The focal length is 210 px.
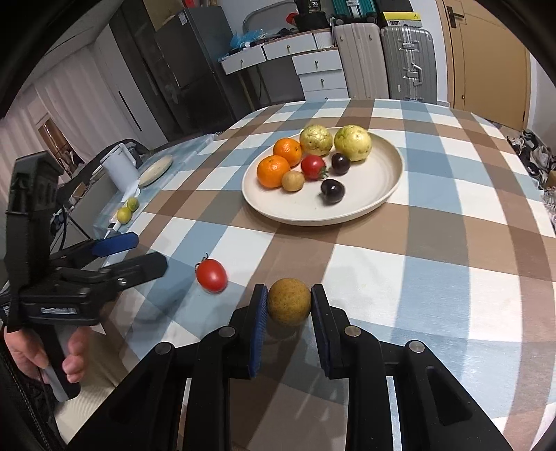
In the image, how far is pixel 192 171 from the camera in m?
0.42

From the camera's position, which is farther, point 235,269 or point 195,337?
point 235,269

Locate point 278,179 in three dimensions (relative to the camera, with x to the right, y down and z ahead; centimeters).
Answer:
(-1.2, -7.6, 26.0)

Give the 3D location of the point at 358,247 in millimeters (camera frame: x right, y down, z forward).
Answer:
(66, 7, 193)

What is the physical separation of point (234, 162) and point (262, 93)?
2.44 m

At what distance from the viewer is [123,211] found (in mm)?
591

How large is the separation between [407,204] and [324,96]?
1.74 metres

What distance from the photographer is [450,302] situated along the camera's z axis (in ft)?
0.44

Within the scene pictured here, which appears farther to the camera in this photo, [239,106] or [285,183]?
[239,106]

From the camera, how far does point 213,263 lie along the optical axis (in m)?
0.18

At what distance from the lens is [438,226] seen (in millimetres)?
179

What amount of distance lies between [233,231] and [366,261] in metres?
0.16

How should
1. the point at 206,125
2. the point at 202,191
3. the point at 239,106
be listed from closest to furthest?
the point at 202,191
the point at 239,106
the point at 206,125

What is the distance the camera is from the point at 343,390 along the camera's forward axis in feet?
0.40

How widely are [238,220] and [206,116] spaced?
2579mm

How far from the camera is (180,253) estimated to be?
258mm

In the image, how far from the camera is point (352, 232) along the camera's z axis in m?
0.20

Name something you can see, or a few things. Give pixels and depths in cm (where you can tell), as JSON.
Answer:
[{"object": "round brown fruit", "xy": [288, 302], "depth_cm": 10.9}, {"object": "white jug", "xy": [119, 170], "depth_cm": 81.6}, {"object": "red tomato", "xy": [211, 275], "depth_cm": 17.5}, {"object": "cream plate", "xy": [386, 187]}]
